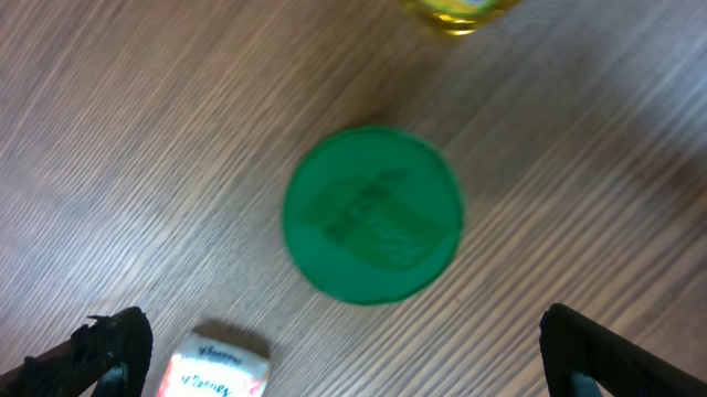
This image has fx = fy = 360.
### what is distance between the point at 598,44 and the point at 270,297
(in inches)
Just about 9.6in.

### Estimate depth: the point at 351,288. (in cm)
The point at 351,288 sits about 13.1cm away.

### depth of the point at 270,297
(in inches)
8.6in, roughly.

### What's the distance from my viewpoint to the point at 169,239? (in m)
About 0.211m.

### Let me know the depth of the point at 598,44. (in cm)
20.3cm.

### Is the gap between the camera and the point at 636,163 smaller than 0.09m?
nope

